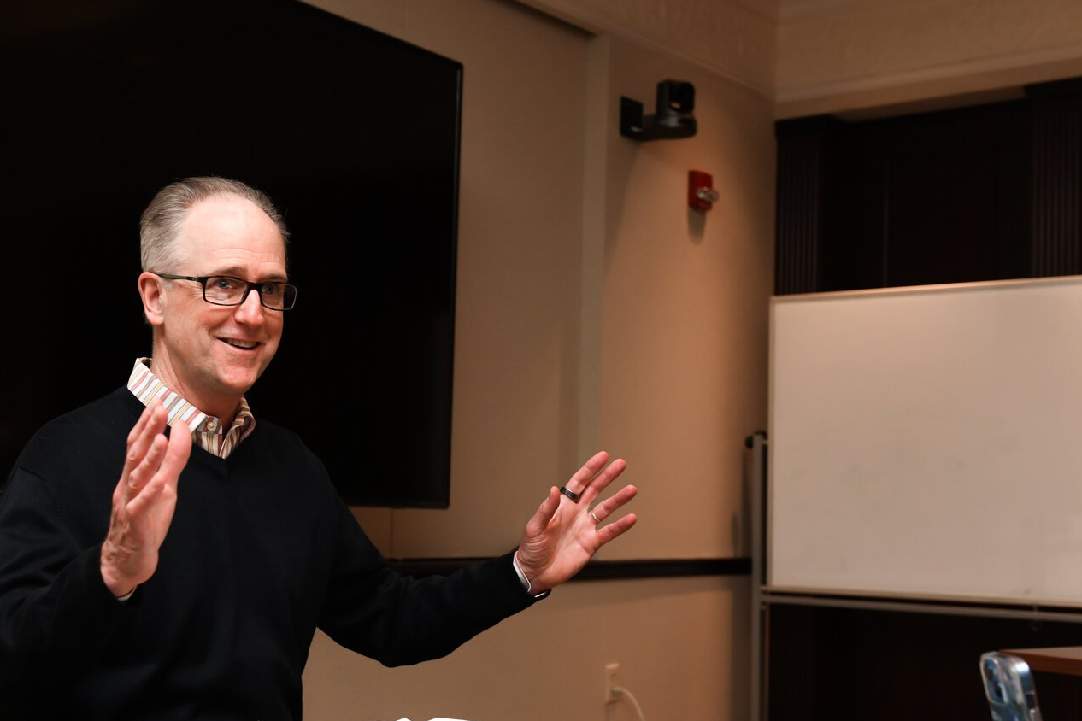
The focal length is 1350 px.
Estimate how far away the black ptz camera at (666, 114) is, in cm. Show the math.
Opposite edges: (620, 110), (694, 110)
Physical span ≈ 24.6 cm
Span in pixels = 694 - 620 = 74 px
Distance from the camera = focal length · physical span / span in pixels = 1350 · 24.6 / 74 = 448.8 cm
